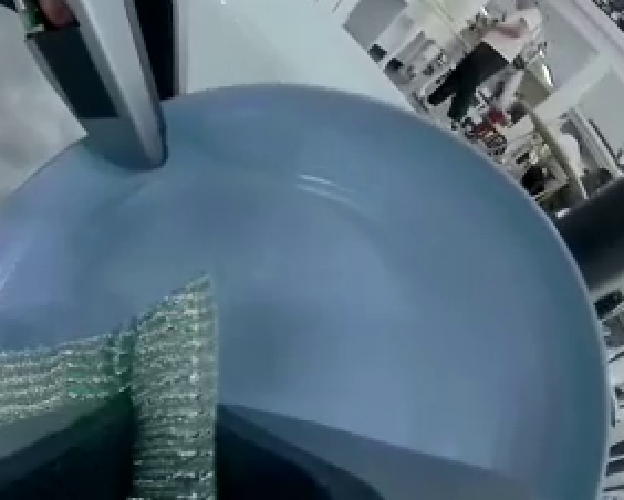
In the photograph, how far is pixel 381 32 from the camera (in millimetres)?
2284

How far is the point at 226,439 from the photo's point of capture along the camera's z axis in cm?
7.8

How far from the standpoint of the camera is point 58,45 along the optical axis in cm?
7.5

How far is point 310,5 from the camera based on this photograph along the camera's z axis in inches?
10.76

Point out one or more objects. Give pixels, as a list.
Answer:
- folded green mesh scrubber (171,397)

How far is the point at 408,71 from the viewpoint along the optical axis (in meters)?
3.396
